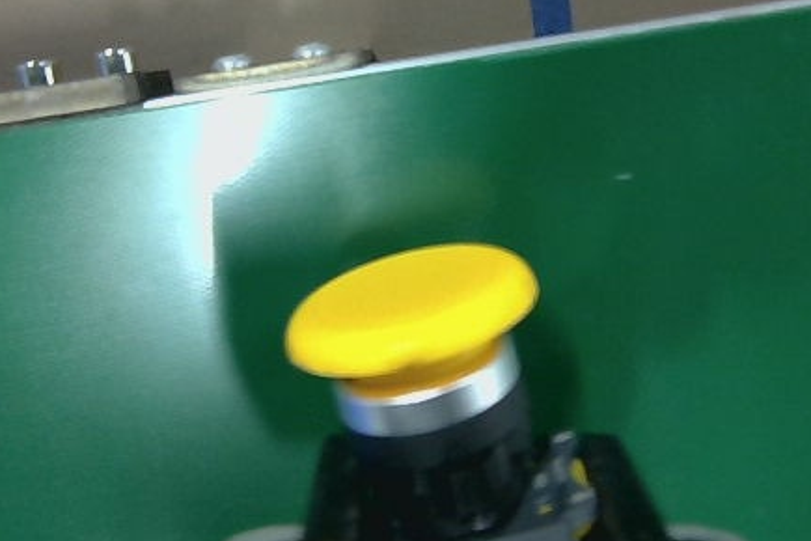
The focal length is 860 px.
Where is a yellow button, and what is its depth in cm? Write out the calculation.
Position in the image: (414, 312)
Opposite edges: (288, 348), (538, 286)
Apparent size = √((538 - 288)² + (348 - 286)²) = 258 px
Real size ≈ 4.3 cm
Distance from the camera = focal length × real size / apparent size = 860 × 4.3 / 258 = 14.3 cm
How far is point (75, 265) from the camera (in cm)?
16.0
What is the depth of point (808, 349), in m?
0.165
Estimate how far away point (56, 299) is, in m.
0.161
